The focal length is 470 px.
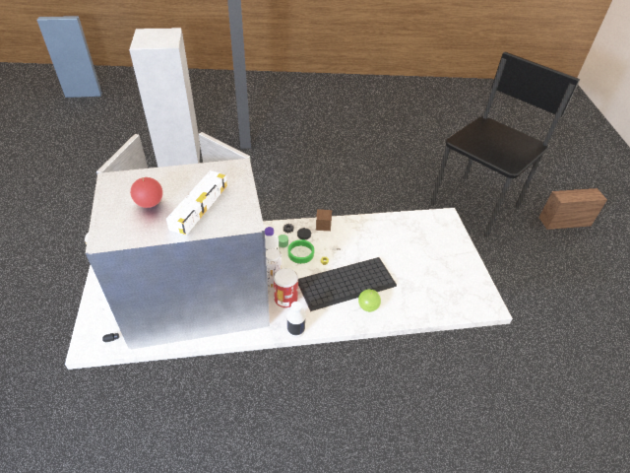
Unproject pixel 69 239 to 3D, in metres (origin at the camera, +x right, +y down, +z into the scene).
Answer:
(-1.361, 0.019, 2.619)

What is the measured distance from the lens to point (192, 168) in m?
1.299

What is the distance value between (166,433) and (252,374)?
0.411 m

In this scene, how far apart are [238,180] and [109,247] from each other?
36.9cm

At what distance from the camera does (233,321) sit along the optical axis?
53.60 inches

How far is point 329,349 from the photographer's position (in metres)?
2.192

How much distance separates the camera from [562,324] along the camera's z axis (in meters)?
2.340

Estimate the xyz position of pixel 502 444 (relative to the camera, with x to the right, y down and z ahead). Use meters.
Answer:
(0.758, 0.842, 1.911)

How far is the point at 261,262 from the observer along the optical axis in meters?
1.210

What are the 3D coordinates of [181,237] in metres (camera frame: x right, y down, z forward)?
(-0.313, 0.004, 1.110)

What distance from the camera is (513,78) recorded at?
8.480 feet

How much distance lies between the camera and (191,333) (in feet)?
4.451

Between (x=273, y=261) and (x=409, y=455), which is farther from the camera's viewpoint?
(x=409, y=455)

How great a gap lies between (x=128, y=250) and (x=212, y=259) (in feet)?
0.634

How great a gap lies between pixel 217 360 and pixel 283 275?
906mm

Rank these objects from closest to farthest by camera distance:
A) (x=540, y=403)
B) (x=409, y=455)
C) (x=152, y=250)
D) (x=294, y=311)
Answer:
1. (x=152, y=250)
2. (x=294, y=311)
3. (x=409, y=455)
4. (x=540, y=403)

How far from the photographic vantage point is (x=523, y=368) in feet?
7.090

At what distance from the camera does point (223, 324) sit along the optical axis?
53.59 inches

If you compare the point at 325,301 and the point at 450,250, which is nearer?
the point at 325,301

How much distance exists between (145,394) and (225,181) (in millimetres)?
1221

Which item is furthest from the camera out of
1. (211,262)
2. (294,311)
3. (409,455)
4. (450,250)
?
(409,455)

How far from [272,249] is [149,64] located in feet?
5.480
